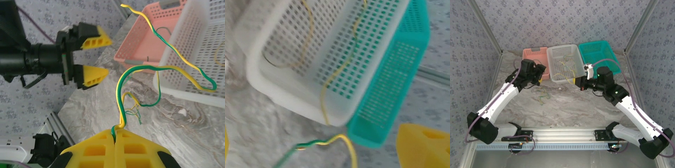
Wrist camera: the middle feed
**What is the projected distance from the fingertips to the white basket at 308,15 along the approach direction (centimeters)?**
31.1 cm

